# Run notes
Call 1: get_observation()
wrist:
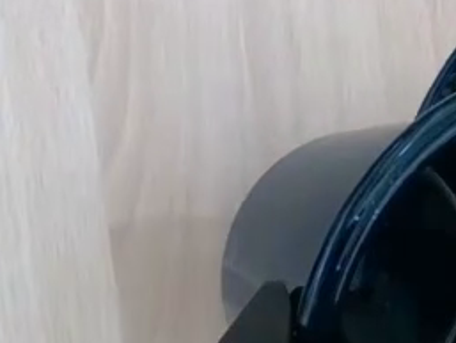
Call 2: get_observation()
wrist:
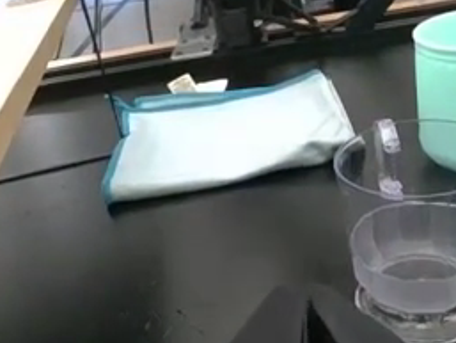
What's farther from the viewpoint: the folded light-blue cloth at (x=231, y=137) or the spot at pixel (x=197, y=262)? folded light-blue cloth at (x=231, y=137)
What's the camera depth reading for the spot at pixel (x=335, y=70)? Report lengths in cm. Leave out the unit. 60
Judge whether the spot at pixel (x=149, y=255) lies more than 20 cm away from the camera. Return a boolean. true
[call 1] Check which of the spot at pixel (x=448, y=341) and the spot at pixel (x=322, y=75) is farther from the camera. spot at pixel (x=322, y=75)
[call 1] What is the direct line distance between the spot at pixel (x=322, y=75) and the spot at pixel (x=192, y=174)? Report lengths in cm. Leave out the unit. 5
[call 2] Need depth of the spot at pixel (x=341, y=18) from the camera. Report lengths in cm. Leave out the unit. 69
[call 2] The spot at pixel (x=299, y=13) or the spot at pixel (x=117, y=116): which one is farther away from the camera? spot at pixel (x=299, y=13)
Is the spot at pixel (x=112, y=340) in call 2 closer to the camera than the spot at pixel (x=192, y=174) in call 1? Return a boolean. false
